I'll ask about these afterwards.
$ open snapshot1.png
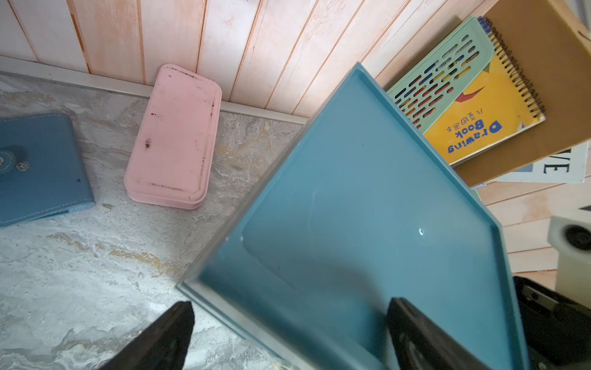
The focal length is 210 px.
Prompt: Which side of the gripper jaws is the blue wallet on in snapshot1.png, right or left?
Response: Left

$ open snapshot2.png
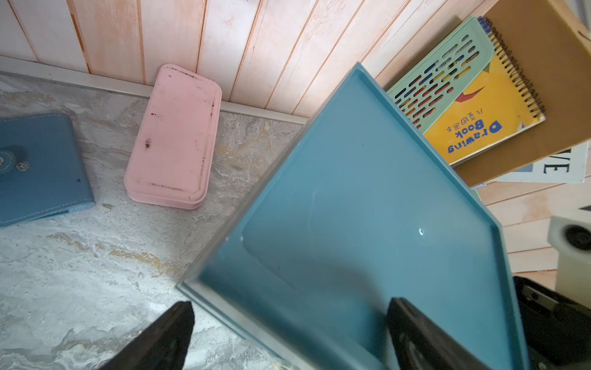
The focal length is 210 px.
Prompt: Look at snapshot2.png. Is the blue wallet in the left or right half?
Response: Left

